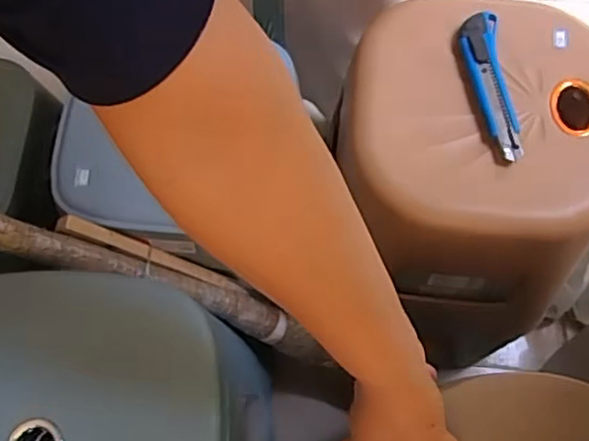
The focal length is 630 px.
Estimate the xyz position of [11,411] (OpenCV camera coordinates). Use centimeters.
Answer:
(-27.6, 18.7, 61.4)

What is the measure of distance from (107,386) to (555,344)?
817 mm

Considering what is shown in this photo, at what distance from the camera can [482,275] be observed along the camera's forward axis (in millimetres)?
679

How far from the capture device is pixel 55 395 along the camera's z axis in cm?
64.9

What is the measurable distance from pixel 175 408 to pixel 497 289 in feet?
1.295

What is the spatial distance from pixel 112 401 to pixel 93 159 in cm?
27.1

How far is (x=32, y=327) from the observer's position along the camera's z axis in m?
0.640

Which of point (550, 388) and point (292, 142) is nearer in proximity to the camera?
point (292, 142)

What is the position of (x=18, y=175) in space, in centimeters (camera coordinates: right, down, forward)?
(-34.8, -5.6, 79.1)

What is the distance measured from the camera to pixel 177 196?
0.990 ft

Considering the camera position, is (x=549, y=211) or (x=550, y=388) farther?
(x=549, y=211)

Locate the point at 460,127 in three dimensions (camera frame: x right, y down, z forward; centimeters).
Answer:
(16.1, -9.0, 60.9)

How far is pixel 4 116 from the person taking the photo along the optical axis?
0.829 m

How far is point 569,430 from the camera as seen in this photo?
47.5 centimetres

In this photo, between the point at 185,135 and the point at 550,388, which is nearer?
the point at 185,135

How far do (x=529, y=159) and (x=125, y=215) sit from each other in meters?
0.425

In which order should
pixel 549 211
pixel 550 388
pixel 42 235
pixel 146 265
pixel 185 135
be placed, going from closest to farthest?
pixel 185 135 < pixel 550 388 < pixel 549 211 < pixel 42 235 < pixel 146 265

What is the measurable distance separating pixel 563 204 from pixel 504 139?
0.263 feet

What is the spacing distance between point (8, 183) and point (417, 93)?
0.513m

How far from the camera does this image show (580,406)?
47.9 cm

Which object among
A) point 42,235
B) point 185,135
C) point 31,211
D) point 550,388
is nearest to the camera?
point 185,135

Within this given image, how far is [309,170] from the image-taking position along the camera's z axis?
313 mm

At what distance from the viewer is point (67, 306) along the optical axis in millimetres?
669
